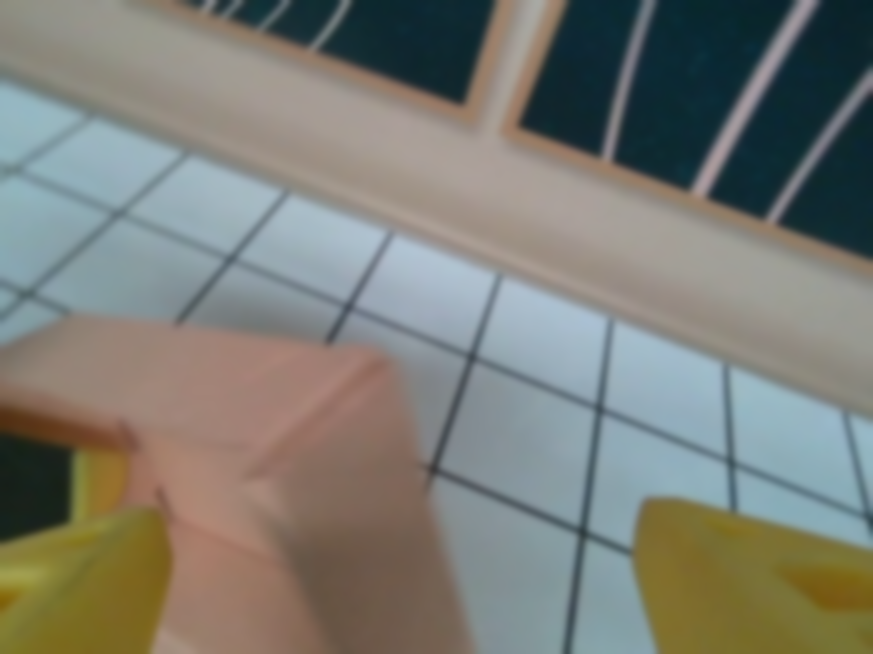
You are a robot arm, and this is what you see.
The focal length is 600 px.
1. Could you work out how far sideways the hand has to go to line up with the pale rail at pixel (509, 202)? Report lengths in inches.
About 3.9 inches right, I think.
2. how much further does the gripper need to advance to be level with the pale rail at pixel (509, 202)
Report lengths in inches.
The pale rail at pixel (509, 202) is 16.7 inches ahead.
